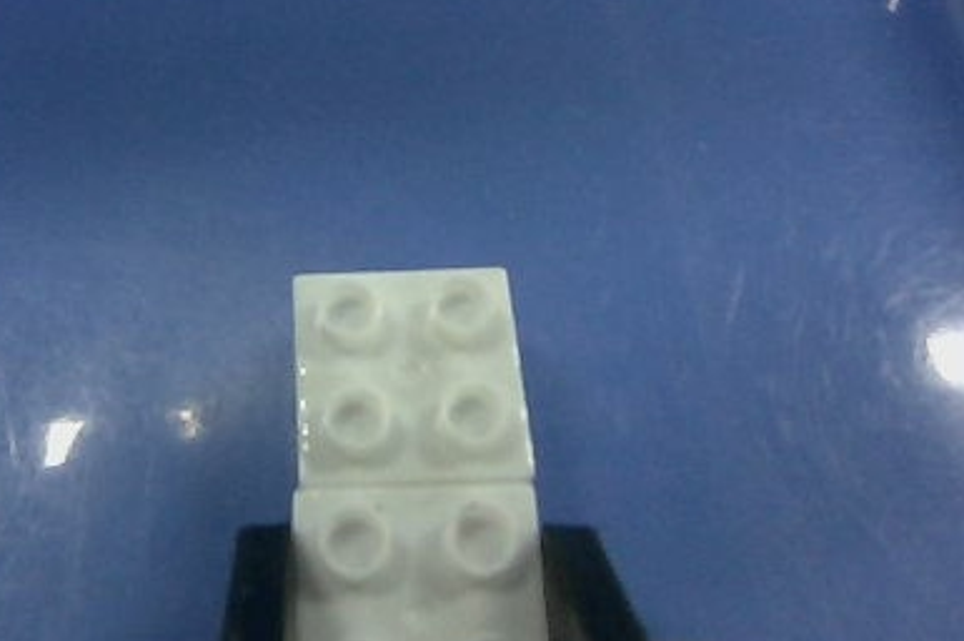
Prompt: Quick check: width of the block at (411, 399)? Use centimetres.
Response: Around 3.1 cm.

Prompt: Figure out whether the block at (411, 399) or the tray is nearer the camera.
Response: The block.

